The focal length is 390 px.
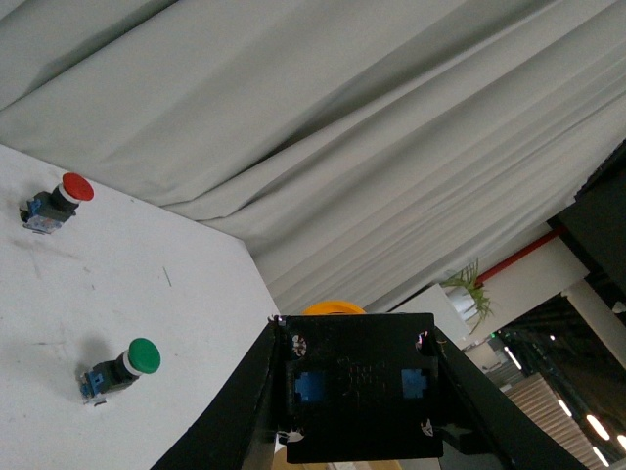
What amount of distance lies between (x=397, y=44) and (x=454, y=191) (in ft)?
2.369

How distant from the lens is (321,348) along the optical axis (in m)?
0.082

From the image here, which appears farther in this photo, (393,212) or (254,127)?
(393,212)

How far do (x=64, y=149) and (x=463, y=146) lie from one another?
2.733 ft

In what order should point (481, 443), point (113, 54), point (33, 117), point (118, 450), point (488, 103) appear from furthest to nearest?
point (488, 103) > point (33, 117) > point (113, 54) > point (118, 450) > point (481, 443)

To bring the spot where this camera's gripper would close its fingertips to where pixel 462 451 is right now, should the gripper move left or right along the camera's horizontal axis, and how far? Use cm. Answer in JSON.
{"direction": "right", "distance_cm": 1.9}

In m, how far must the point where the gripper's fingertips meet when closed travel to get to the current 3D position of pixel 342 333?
0.019

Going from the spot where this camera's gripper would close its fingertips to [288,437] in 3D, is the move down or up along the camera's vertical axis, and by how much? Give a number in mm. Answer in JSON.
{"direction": "down", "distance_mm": 18}

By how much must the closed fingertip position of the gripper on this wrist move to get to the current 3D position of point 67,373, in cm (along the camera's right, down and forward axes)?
(-25.3, 11.1, 28.2)

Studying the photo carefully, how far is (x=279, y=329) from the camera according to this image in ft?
0.287

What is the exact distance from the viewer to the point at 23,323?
374 millimetres

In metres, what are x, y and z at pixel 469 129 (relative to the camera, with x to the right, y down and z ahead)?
(0.376, -0.266, 0.936)

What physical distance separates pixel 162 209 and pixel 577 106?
3.890 feet

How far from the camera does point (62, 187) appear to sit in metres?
0.433

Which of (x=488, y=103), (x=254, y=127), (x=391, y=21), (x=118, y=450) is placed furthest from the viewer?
(x=488, y=103)

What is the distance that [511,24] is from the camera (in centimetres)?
68.4

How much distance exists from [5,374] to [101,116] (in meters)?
0.311

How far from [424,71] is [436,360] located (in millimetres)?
723

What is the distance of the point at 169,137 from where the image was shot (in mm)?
577

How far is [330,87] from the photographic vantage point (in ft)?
2.041

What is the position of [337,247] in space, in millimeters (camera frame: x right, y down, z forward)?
(72, 20, 1170)

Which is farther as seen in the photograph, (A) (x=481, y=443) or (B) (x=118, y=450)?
(B) (x=118, y=450)

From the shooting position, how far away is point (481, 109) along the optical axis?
3.003 feet

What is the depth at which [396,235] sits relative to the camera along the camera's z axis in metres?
1.310

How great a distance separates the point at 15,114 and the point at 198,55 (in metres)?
0.219

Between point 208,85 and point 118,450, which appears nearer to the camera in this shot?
point 118,450

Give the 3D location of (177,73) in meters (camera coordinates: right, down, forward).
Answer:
(-0.167, -0.204, 0.474)
